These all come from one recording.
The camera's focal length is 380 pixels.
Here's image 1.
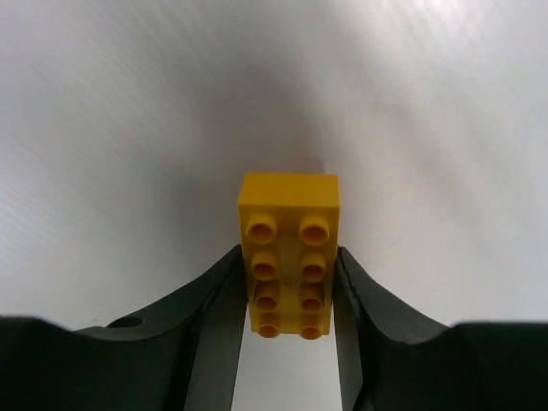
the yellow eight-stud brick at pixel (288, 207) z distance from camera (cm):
11.4
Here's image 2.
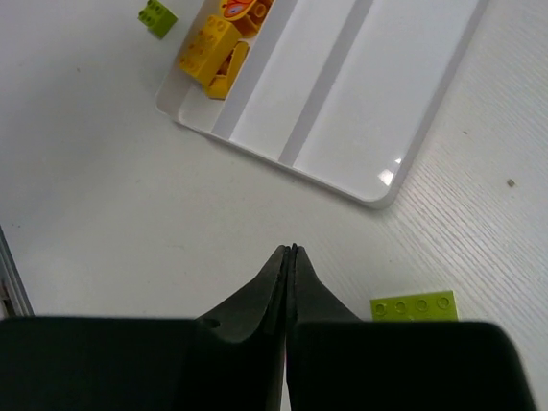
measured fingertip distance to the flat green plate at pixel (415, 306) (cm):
17.1
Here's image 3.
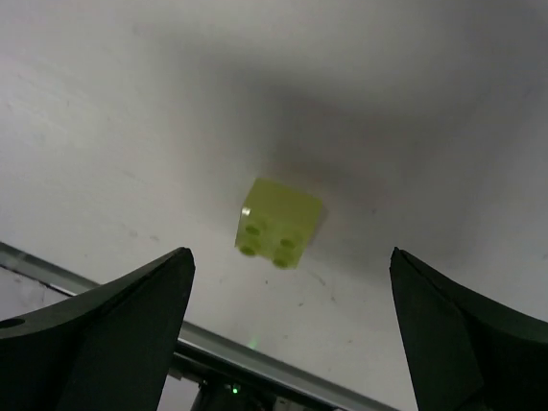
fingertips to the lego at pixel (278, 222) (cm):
1.8
